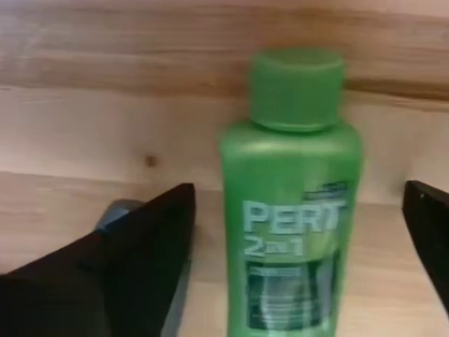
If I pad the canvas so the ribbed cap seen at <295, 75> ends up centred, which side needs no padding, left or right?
Left
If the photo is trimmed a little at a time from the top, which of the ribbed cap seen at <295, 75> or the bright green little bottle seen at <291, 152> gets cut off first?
The ribbed cap
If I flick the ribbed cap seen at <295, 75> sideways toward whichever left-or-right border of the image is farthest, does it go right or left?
Left
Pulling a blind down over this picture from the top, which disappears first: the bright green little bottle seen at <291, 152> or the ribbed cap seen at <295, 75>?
The ribbed cap
